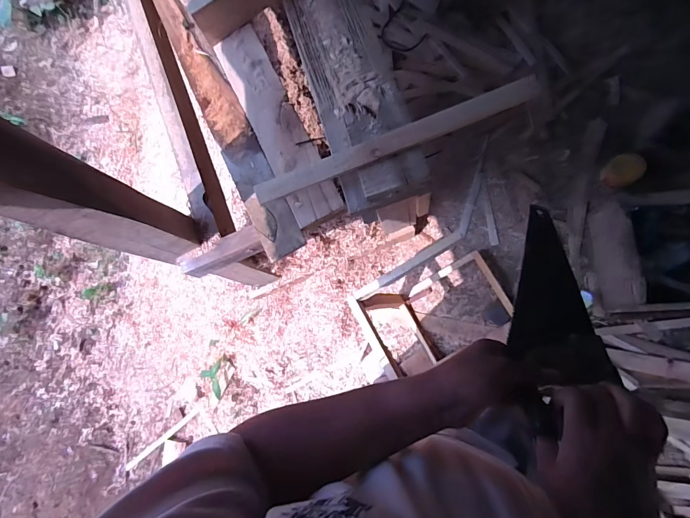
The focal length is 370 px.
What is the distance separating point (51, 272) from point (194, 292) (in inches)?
41.52

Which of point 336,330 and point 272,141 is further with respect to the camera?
point 336,330

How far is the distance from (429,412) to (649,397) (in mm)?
1181

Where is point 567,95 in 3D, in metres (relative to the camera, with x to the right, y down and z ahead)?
(0.777, -0.569, 1.279)

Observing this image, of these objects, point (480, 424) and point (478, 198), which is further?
point (478, 198)

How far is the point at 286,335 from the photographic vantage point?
146.0 centimetres

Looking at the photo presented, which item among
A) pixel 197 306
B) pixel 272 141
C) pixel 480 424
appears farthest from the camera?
pixel 197 306

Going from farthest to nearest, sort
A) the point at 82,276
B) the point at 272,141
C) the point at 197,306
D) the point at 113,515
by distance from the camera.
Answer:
the point at 82,276, the point at 197,306, the point at 272,141, the point at 113,515

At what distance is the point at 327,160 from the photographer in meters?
0.653

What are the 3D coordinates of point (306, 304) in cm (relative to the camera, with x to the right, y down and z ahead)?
(-14.8, 17.2, 138.9)

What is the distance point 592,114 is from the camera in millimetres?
1263

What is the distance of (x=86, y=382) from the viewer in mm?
1850

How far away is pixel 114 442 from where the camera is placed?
1752mm

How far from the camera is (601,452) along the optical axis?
331 mm

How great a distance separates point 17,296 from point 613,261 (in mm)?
2653

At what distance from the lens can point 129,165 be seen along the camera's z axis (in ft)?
6.987

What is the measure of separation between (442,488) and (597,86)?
1.492 m

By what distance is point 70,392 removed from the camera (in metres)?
1.832

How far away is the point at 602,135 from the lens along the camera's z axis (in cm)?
125.2

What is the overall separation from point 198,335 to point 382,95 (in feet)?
4.525

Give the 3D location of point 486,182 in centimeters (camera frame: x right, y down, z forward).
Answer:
(50.5, -27.3, 131.2)

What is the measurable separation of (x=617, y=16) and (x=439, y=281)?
1.152 meters

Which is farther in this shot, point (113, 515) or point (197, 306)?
point (197, 306)
